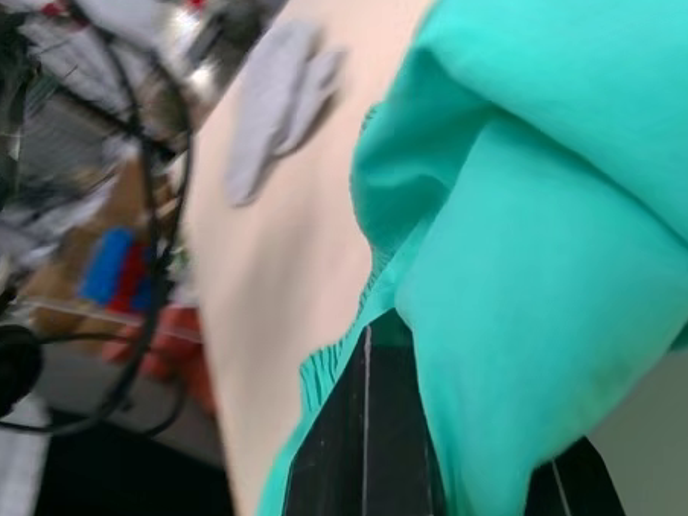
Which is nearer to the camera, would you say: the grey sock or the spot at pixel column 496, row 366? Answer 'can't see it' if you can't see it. The spot at pixel column 496, row 366.
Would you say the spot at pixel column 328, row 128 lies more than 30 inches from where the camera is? Nope.
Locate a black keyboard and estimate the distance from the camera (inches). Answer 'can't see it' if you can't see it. can't see it
